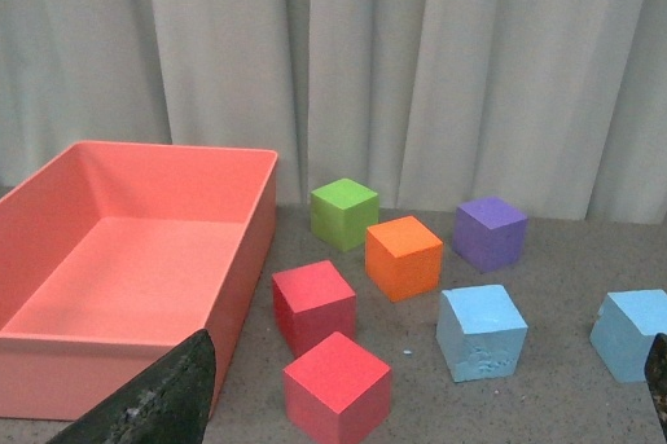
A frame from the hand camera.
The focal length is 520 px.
(1) Which lies at a shorter distance from the camera: the smooth block seen at 337,385 or the red cube seen at 315,300?
Solution: The smooth block.
(2) I'd like to know the width of the smooth block seen at 337,385.
Solution: Around 80 mm.
(3) Distance between the smooth block seen at 337,385 and the red cube seen at 315,300 please
Solution: Around 99 mm.
